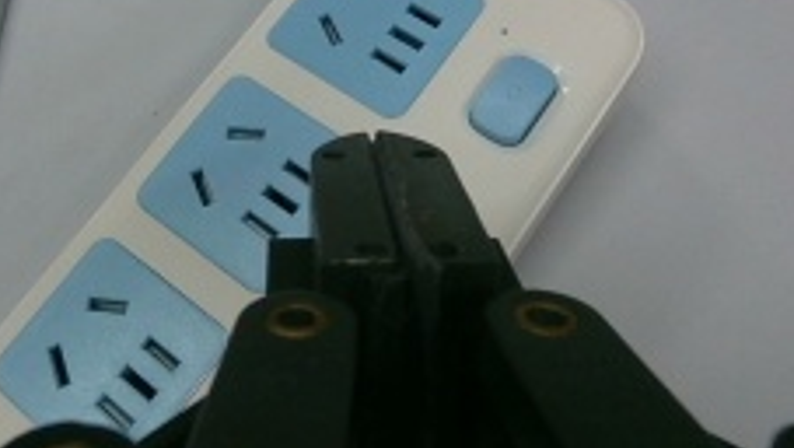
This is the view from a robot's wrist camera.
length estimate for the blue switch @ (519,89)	2 cm
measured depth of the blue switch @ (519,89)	15 cm
